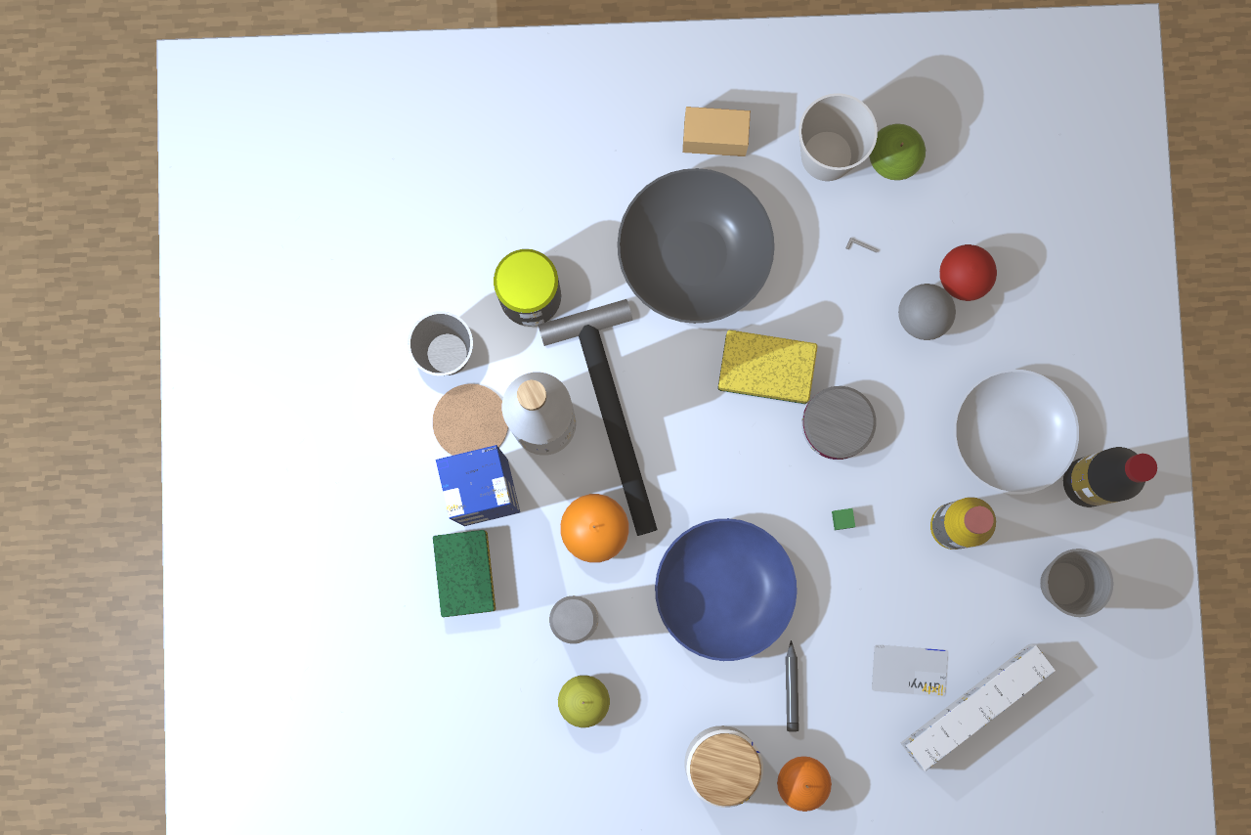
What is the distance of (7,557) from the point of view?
305.0 centimetres

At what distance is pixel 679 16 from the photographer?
3146 millimetres

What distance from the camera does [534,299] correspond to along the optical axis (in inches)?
81.91

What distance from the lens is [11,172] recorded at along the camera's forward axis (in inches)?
122.71

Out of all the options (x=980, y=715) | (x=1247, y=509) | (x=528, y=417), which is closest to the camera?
(x=528, y=417)

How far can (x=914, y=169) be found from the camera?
2.163m

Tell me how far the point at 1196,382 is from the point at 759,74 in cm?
122.8

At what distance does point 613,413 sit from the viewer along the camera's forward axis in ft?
7.062

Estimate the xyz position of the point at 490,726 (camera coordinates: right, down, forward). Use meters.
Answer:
(-0.158, 0.362, 2.140)

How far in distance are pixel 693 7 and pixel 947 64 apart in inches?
39.53

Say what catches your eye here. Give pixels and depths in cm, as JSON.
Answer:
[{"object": "box", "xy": [715, 131], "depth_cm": 215.5}, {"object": "hammer", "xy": [607, 397], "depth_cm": 215.4}]

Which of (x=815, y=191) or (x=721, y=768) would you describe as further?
(x=815, y=191)

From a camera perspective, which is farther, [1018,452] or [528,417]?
[1018,452]

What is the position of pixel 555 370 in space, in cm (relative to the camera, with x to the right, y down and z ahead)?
(-8.3, -5.7, 218.3)

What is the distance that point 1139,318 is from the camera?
219.0 centimetres

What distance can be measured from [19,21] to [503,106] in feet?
4.344

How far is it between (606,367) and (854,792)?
0.575 metres

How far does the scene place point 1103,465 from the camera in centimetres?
201.5
